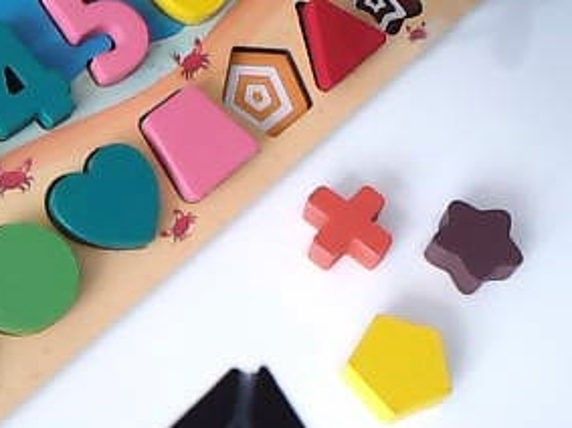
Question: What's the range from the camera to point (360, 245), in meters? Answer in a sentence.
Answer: The z-distance from the camera to point (360, 245) is 0.333 m.

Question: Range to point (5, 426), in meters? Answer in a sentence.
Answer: The range from the camera to point (5, 426) is 0.276 m.

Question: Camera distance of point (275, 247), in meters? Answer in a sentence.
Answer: From the look of it, point (275, 247) is 0.336 m from the camera.

